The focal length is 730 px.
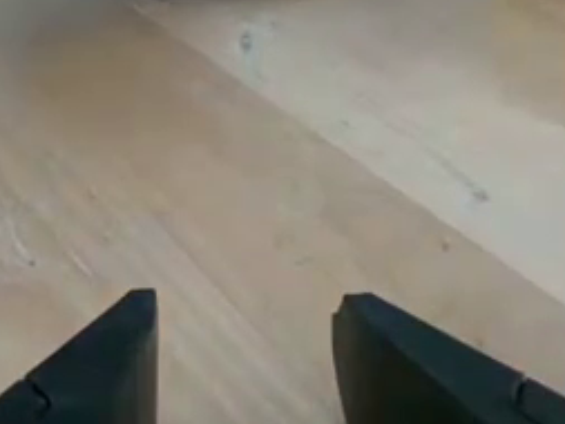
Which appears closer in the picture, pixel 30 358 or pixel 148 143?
pixel 30 358

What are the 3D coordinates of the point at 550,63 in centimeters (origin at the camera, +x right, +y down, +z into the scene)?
(7.2, -4.1, 20.9)

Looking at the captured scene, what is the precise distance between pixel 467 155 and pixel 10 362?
4.36 inches

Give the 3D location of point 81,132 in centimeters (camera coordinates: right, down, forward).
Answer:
(-5.3, -2.1, 18.6)

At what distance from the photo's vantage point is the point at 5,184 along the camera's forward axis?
0.551ft

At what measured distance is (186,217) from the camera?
0.515ft

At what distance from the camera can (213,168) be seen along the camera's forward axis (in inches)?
6.76

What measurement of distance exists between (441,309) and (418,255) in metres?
0.01

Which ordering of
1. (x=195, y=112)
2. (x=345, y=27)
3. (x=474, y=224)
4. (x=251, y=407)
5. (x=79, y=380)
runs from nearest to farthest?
(x=79, y=380)
(x=251, y=407)
(x=474, y=224)
(x=195, y=112)
(x=345, y=27)

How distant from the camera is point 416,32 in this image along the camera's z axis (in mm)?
228

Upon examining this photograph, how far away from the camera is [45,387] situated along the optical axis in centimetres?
7.1

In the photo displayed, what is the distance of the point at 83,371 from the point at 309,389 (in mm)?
54

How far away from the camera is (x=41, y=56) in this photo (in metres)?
0.22

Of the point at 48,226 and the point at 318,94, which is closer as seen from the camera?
the point at 48,226

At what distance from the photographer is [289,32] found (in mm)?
231

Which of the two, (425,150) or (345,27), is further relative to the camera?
(345,27)

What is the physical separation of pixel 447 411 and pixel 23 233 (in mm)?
108

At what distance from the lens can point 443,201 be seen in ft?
0.53

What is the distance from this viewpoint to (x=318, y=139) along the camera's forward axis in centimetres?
18.1

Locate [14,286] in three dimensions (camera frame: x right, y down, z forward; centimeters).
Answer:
(-5.4, 1.5, 14.0)

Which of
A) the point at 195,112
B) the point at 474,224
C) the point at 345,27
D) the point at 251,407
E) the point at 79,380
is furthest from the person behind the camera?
the point at 345,27

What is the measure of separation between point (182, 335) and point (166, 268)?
0.02 m

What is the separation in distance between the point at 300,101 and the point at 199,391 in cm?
9.8
